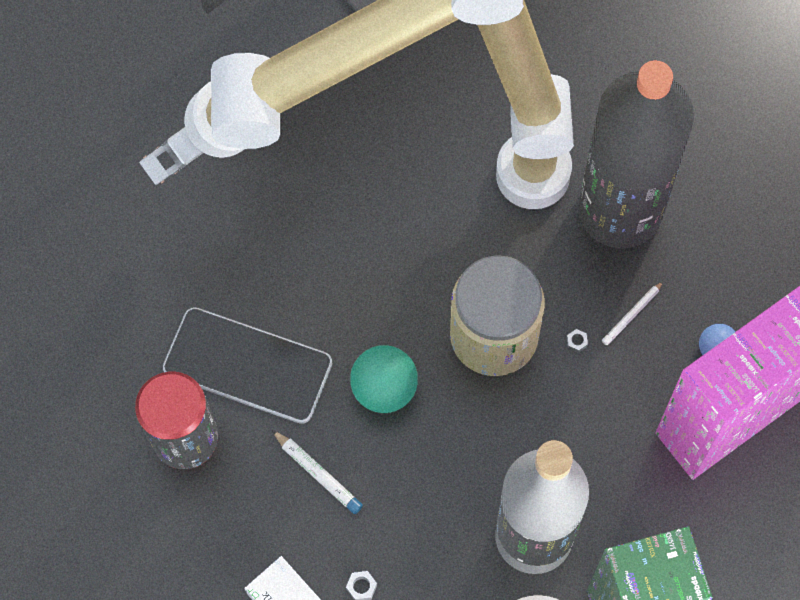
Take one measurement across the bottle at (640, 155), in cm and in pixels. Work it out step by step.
True span ≈ 8.5 cm
Edges: (591, 140), (678, 167)
Span in pixels = √((678 − 591)² + (167 − 140)²) = 91 px
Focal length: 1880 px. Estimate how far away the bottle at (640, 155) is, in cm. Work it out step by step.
Distance from the camera = focal length × true span / span in pixels = 1880 × 8.5 / 91 = 175.6 cm
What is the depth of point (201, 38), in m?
2.020
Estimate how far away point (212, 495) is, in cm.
185.5
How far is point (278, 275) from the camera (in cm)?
193.0
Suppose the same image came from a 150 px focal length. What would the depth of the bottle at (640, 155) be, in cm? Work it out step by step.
Distance from the camera = focal length × true span / span in pixels = 150 × 8.5 / 91 = 14.0 cm
